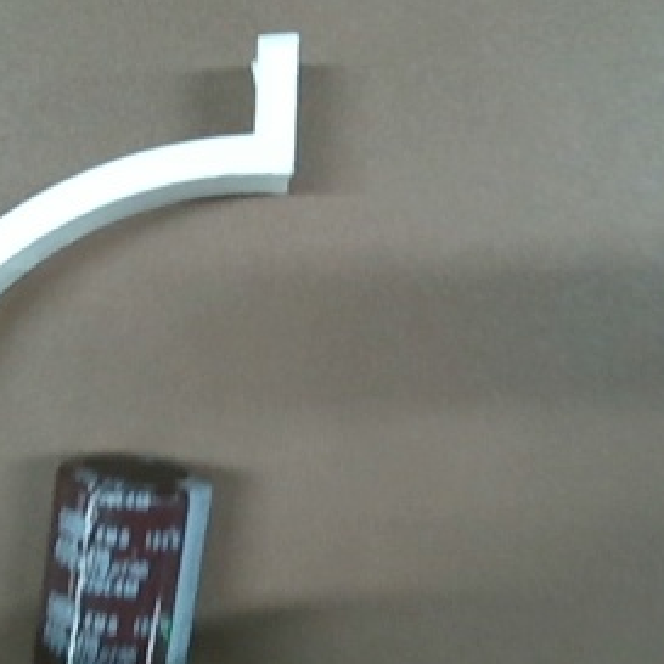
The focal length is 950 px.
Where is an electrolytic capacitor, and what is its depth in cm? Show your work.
Pixel: (122, 587)
Edge pixels: (41, 584), (196, 604)
Apparent size = sqrt((196 - 41)**2 + (604 - 584)**2) = 156 px
Physical size ~ 2.9 cm
Depth = focal length * physical size / apparent size = 950 * 2.9 / 156 = 17.7 cm
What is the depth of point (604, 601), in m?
0.21
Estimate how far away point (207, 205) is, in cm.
19.0
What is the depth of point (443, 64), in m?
0.19
